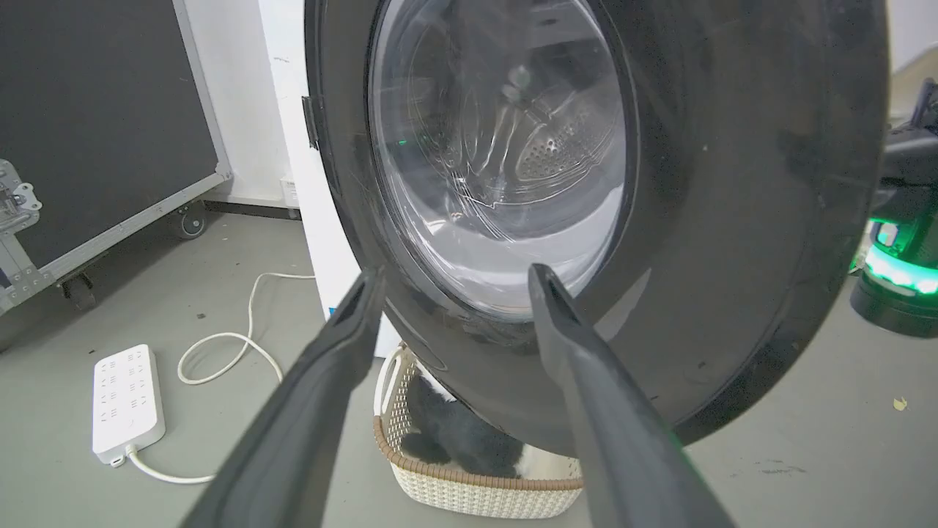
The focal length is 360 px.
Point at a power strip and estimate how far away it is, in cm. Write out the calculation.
Location: (128, 424)
Edge pixels: (92, 411), (160, 400)
Span in pixels = sqrt((160 - 92)^2 + (411 - 400)^2) = 69 px
Actual span: about 11.3 cm
Depth = focal length * actual span / span in pixels = 360 * 11.3 / 69 = 59.0 cm
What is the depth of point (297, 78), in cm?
42.7
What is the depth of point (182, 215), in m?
1.060
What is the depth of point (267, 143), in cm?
110.1
